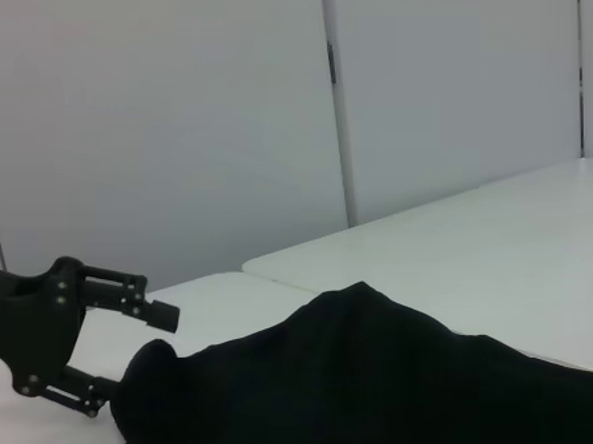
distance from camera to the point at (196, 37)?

85.4 centimeters

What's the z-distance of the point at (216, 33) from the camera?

86.1 centimeters

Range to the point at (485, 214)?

90.4 centimeters

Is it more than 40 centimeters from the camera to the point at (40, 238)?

yes

